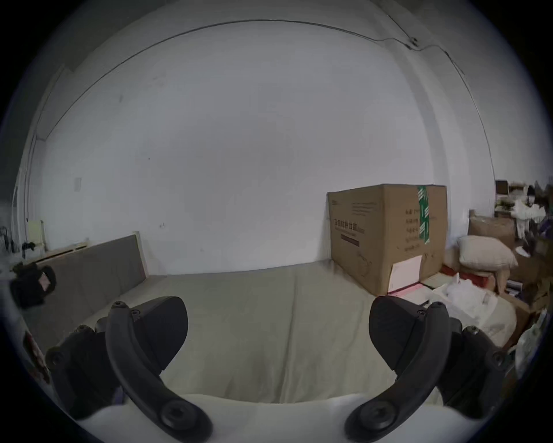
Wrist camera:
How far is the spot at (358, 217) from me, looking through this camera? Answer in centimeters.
Estimated at 76.4 centimeters.
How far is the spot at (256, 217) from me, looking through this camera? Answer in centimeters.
Estimated at 111.9 centimeters.
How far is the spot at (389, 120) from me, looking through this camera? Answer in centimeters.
Estimated at 109.2 centimeters.
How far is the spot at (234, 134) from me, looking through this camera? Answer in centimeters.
Estimated at 104.5 centimeters.
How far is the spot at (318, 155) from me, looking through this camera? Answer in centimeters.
Estimated at 110.6 centimeters.
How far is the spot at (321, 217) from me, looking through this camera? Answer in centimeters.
Estimated at 115.8 centimeters.
